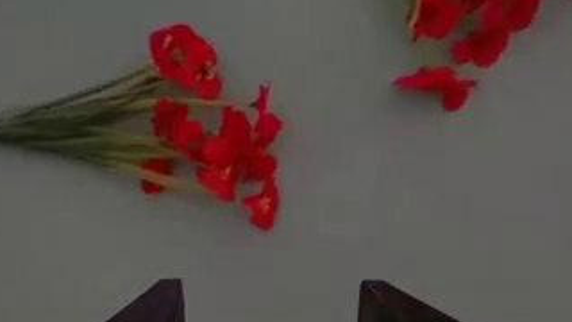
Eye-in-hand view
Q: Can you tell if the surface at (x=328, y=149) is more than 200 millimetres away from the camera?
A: Yes.
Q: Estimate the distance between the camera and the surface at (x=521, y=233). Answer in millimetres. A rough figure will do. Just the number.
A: 352
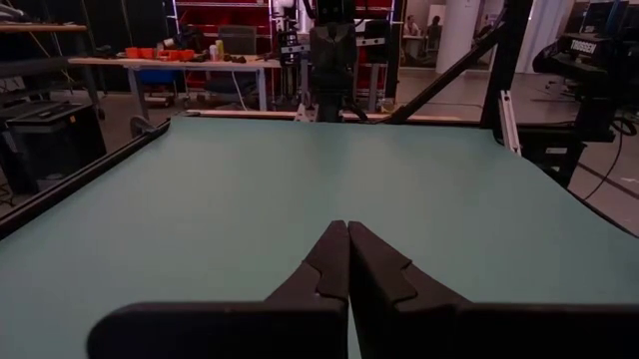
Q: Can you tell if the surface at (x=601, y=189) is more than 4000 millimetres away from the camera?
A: No.
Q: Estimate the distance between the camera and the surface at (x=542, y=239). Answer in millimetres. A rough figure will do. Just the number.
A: 374
